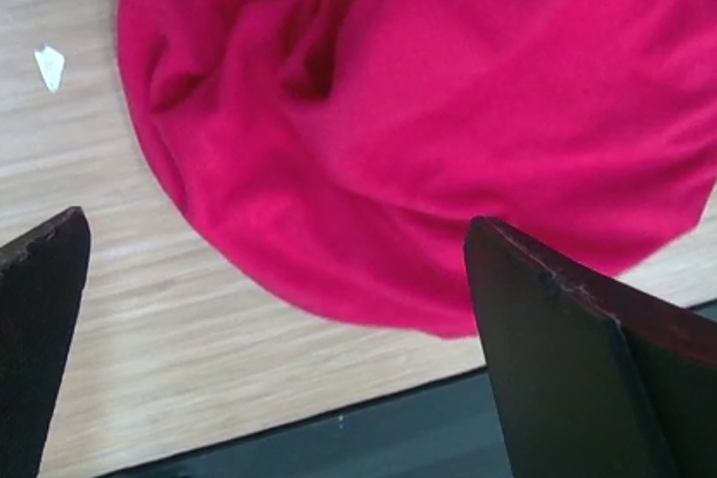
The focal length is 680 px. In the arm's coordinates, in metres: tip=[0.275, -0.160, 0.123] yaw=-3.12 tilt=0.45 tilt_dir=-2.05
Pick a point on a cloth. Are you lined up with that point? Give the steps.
Cloth: at (551, 115)
Going straight down, the gripper lands at: (224, 73)
Offset right in the picture ≈ 0.143 m
Offset up in the picture ≈ -0.040 m
Picture right, in the arm's axes = (cos(yaw), sin(yaw)) = (cos(-3.12), sin(-3.12)) = (-1.000, -0.022)
Picture up, in the arm's axes = (-sin(yaw), cos(yaw)) = (0.022, -1.000)
Move = offset right · picture right + offset up · picture up = 0.143 · (-1.000, -0.022) + (-0.040) · (0.022, -1.000) = (-0.144, 0.037) m
Goal = tip + move = (0.275, -0.160) + (-0.144, 0.037) = (0.131, -0.123) m
Length of the move = √((-0.144)² + 0.037²) = 0.149 m
Lined up (within 0.02 m)? 0.149 ≥ 0.02, so no
